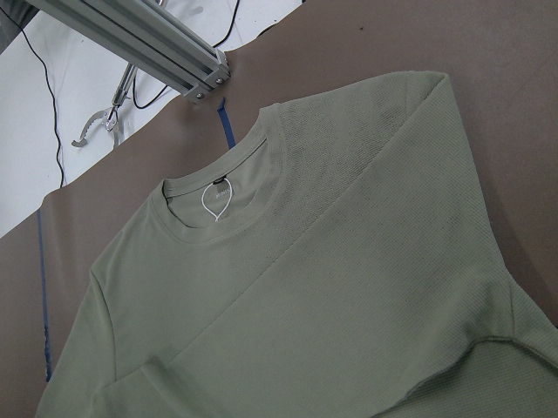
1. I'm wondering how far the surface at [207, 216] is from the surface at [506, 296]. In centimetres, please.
31.3 cm
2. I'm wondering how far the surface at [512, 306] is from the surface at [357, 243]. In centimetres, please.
12.9 cm
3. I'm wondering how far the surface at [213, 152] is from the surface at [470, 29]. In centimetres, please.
29.8 cm
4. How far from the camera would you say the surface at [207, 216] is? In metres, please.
0.474 m
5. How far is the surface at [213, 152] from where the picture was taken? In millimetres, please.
491 mm
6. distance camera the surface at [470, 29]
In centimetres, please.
35.5 cm
